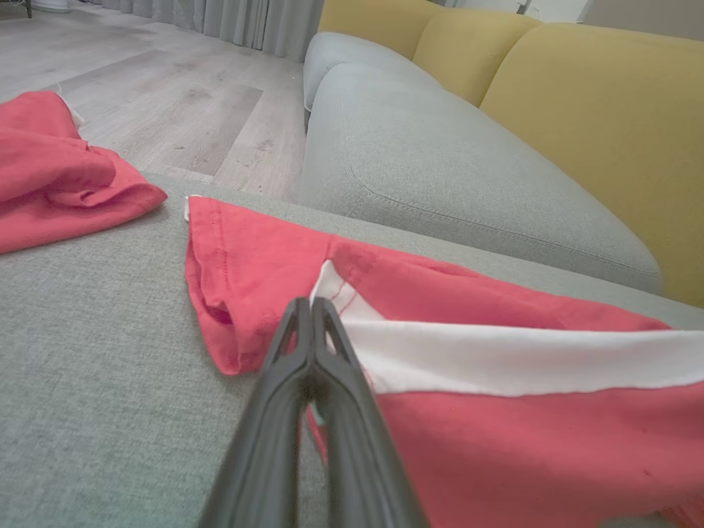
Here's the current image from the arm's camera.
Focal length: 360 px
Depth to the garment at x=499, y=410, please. 13.1 cm
